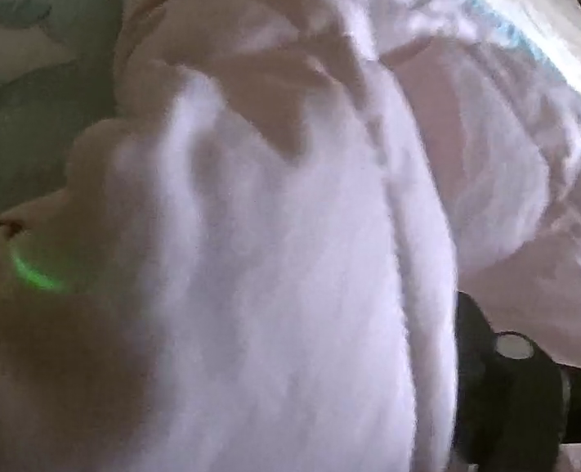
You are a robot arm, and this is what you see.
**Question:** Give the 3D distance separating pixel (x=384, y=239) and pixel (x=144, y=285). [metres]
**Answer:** 0.041 m

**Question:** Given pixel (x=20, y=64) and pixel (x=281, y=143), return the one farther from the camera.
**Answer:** pixel (x=20, y=64)

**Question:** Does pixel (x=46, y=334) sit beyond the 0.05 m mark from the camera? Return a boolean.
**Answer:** true

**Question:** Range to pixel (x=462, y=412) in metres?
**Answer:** 0.085 m

